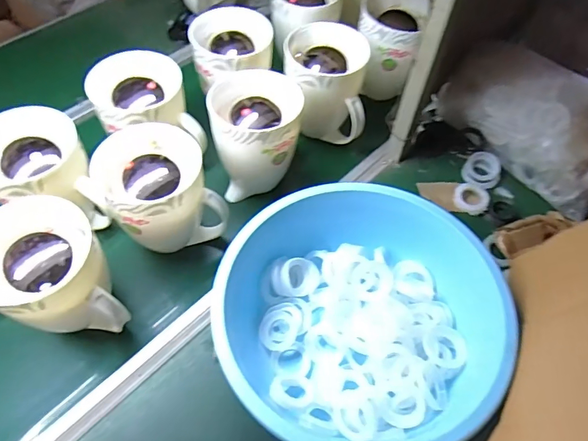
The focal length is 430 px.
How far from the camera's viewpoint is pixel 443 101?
88.7cm

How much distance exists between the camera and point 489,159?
855 millimetres

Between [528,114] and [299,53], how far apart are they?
43.4 cm

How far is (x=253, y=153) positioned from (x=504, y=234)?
44.5 cm

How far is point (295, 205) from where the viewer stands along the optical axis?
0.651 metres

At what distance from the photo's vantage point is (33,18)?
1511mm

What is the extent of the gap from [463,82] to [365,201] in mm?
365

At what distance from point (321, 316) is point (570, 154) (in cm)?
51.7

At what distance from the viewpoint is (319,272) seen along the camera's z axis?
0.684 metres

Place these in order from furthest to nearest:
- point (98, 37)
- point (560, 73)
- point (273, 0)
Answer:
point (98, 37)
point (273, 0)
point (560, 73)

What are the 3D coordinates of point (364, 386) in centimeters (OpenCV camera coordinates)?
(9.5, 22.6, 58.2)

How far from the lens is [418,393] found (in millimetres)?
530

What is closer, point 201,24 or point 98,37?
point 201,24

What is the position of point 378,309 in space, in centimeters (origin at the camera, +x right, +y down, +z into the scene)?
(12.0, 12.6, 61.0)

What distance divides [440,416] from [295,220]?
0.327 m

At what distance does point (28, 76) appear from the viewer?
114.2 cm

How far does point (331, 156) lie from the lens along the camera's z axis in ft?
2.958

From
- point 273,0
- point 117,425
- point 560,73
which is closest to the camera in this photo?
point 117,425

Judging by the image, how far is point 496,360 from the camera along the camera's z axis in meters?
0.508

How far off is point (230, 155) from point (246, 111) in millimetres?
77

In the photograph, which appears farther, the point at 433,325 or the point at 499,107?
the point at 499,107

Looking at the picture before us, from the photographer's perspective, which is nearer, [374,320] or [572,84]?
[374,320]

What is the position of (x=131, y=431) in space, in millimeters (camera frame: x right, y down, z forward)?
(-224, 290, 580)
